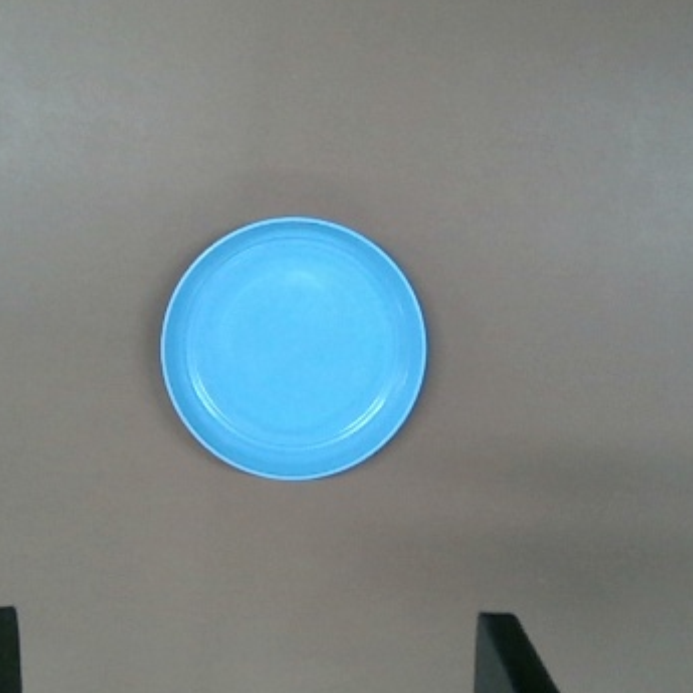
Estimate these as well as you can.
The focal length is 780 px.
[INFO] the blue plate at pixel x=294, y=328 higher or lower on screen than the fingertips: higher
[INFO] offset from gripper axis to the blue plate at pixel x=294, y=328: 0.6 cm to the right / 2.3 cm up
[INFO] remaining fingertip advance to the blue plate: 44.2 cm
